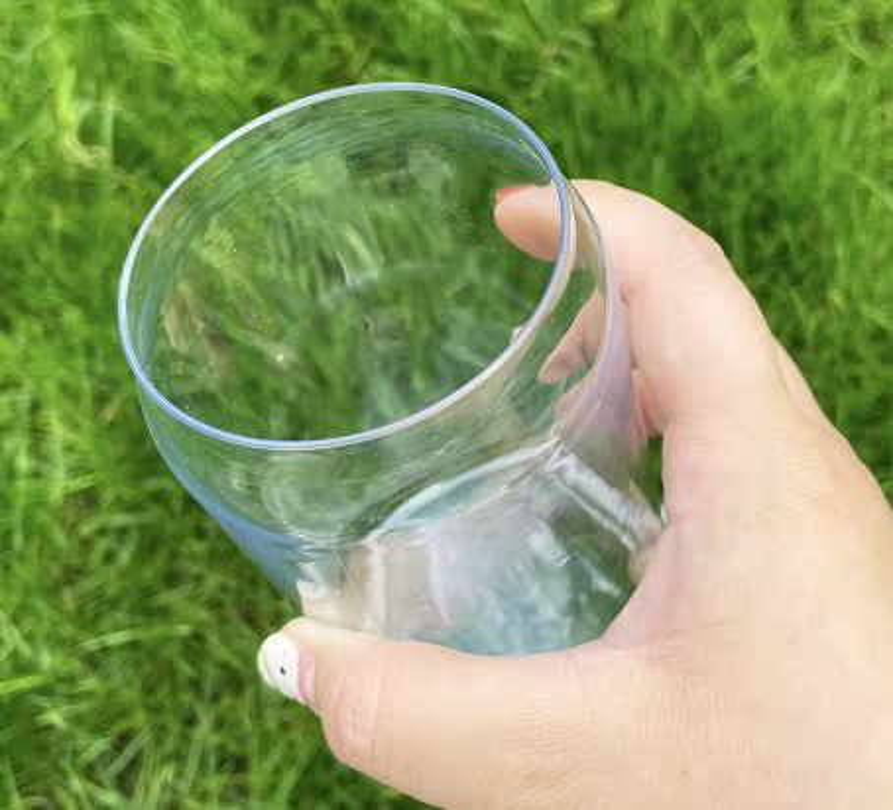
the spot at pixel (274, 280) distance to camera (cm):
36.2
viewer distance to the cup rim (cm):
27.5
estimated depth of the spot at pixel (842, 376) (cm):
40.5
